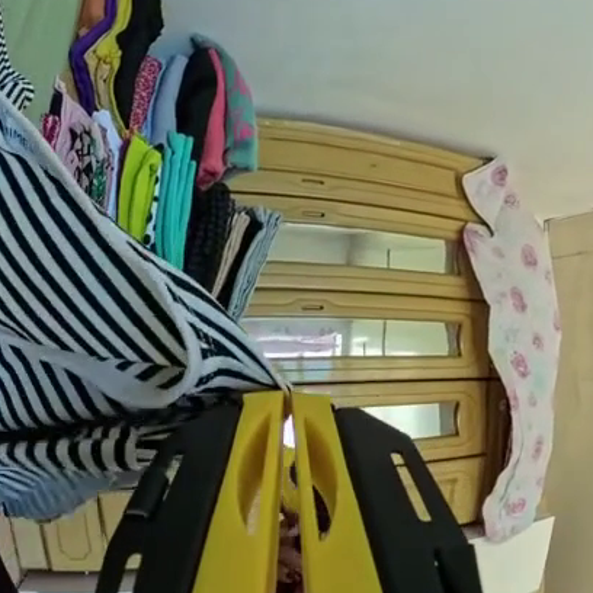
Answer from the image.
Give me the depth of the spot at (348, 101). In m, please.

1.634

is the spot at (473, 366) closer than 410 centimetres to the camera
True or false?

True

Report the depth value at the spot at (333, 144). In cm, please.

175.0

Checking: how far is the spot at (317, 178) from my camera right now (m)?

1.710

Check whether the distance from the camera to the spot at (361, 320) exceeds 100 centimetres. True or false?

True

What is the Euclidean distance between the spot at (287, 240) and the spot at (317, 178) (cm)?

29.6

